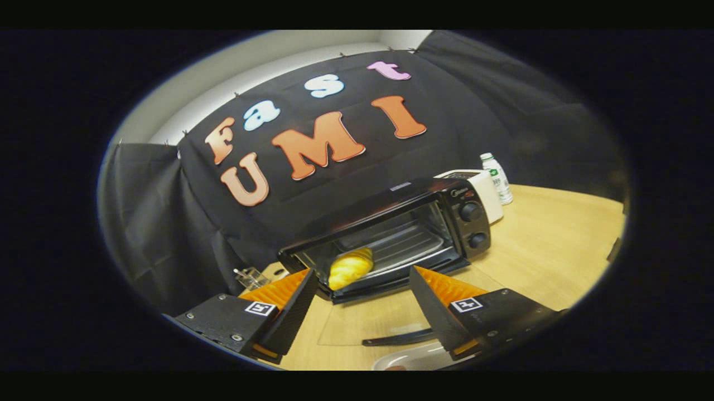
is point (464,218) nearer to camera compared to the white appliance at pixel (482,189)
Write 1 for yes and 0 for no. 1
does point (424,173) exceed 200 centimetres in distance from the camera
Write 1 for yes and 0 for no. 0
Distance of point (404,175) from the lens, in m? 0.747 metres
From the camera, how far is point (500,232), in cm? 28.9 centimetres
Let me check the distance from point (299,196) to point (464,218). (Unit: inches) 27.2 inches
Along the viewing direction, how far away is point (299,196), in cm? 77.1 centimetres
